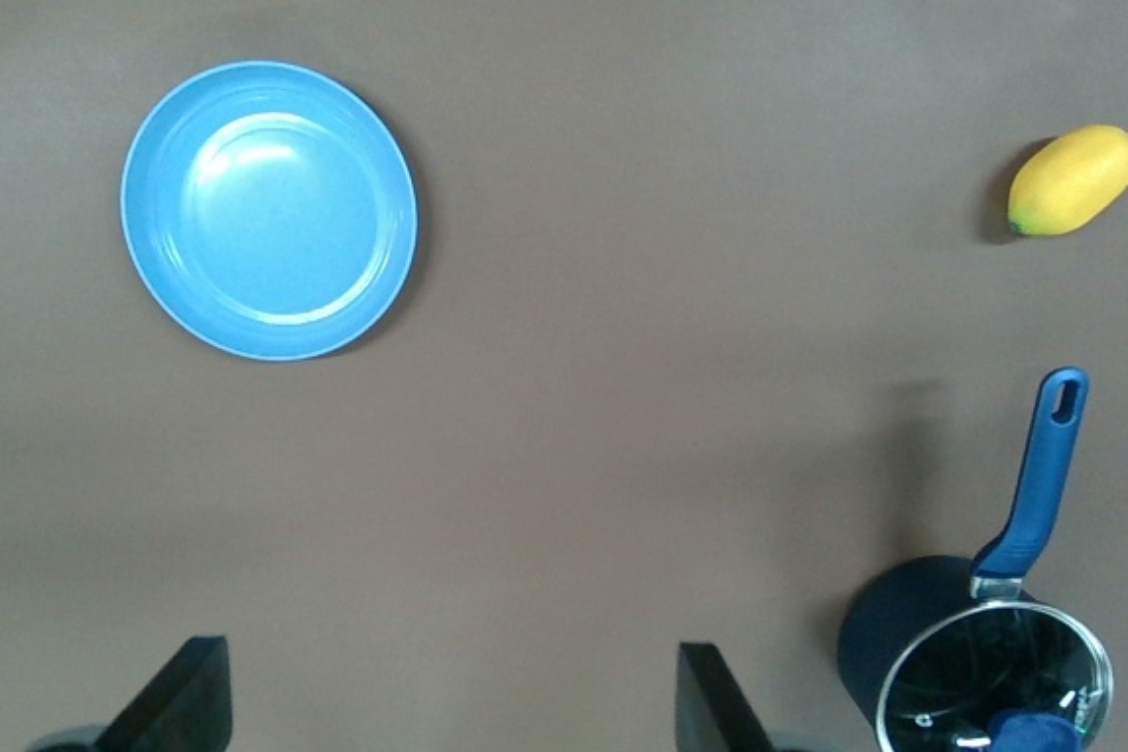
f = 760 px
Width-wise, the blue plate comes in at 20.1 centimetres.
